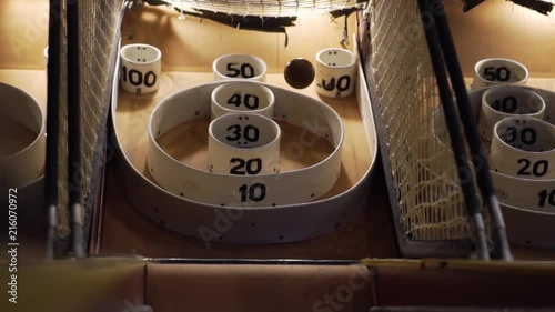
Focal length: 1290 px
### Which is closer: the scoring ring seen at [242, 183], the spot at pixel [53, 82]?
The spot at pixel [53, 82].

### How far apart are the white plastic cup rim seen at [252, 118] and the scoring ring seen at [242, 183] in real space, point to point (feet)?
They're about 0.8 feet apart.

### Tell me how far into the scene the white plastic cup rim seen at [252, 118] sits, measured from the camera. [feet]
I'd estimate 10.1 feet.

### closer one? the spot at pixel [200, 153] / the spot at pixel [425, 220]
That's the spot at pixel [425, 220].

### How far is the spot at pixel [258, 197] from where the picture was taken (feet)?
About 9.6 feet from the camera.

